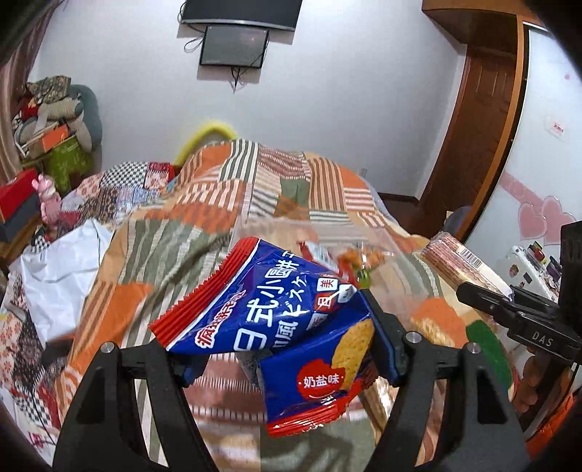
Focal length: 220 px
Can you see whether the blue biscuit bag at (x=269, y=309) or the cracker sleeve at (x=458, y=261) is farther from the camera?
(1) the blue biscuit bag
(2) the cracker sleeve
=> 2
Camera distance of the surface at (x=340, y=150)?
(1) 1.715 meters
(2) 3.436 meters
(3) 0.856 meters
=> 1
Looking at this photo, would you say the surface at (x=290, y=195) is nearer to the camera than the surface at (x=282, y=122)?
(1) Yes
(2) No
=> 1
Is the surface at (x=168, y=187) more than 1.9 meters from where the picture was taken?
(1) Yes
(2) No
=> 2
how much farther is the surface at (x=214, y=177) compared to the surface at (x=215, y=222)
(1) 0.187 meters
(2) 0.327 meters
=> 1
